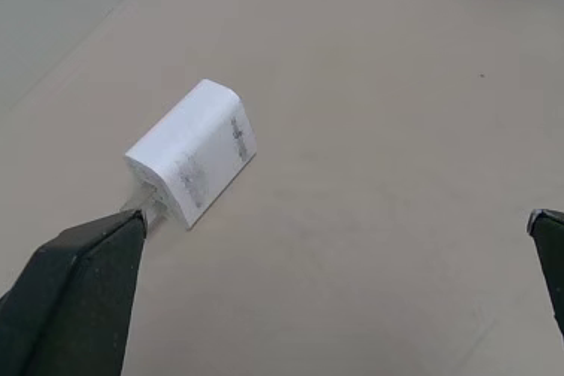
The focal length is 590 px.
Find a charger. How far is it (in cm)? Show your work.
Location: (193, 152)
Endpoints: (155, 126), (220, 191)
Span in the image = √((220 − 155)² + (191 − 126)²) = 92 px
Actual span ≈ 3.6 cm
Distance from the camera = focal length × actual span ÷ span in the image = 590 × 3.6 ÷ 92 = 23.1 cm
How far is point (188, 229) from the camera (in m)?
0.223
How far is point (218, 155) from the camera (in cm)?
22.1
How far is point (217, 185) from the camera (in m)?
0.227
